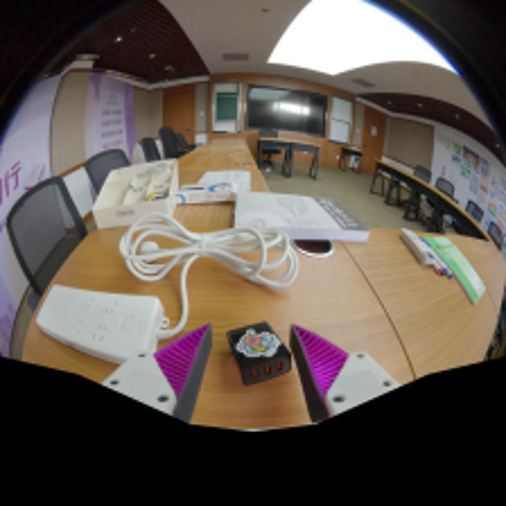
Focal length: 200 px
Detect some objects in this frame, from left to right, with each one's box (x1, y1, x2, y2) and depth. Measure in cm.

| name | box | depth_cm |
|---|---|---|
| black office chair | [84, 149, 131, 194] | 88.5 |
| white cardboard box | [93, 158, 178, 228] | 36.1 |
| black office chair | [140, 138, 163, 163] | 145.1 |
| black office chair | [158, 127, 185, 158] | 200.8 |
| black office chair | [176, 133, 197, 151] | 250.6 |
| white book | [199, 172, 251, 192] | 65.8 |
| black usb charger | [226, 323, 291, 386] | 15.0 |
| white book | [235, 192, 370, 242] | 38.9 |
| large black screen | [246, 86, 328, 136] | 421.4 |
| black office chair | [260, 129, 282, 172] | 422.2 |
| white power strip | [400, 228, 434, 264] | 37.8 |

